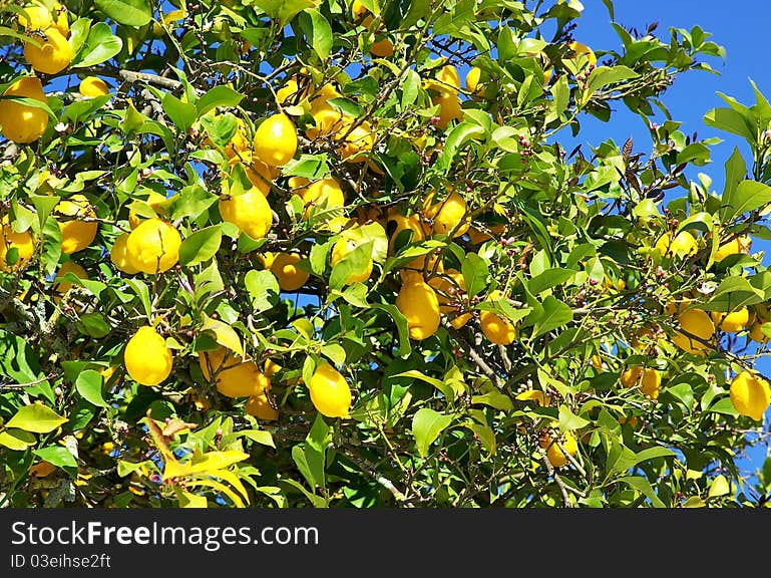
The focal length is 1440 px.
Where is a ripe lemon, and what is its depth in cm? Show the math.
Pixel: (419, 307)
Opposite edges: (409, 272), (427, 337)
Span in the image = √((427 − 409)² + (337 − 272)²) = 67 px
True span ≈ 9.4 cm
Distance = focal length × true span / span in the image = 1440 × 9.4 / 67 = 202.0 cm
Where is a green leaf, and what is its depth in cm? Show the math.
Pixel: (36, 418)
Opposite edges: (7, 421), (66, 419)
Span in the image = √((66 − 7)² + (421 − 419)²) = 59 px
True span ≈ 7.5 cm
Distance = focal length × true span / span in the image = 1440 × 7.5 / 59 = 183.1 cm
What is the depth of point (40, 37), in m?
1.894
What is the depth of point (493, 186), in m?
2.064
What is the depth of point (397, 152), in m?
2.039
